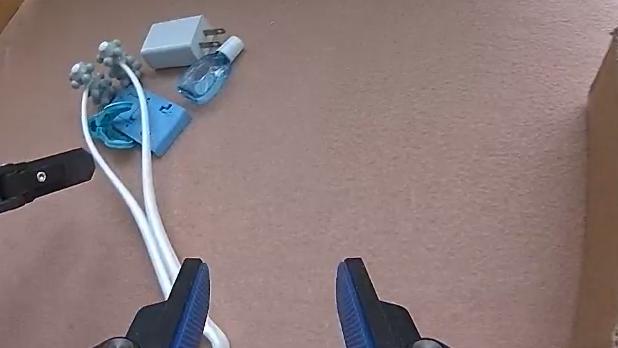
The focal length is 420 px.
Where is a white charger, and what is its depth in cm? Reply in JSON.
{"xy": [176, 41], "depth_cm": 29.3}
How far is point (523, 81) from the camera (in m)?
0.219
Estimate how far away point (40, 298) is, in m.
0.258
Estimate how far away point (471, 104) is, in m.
0.224
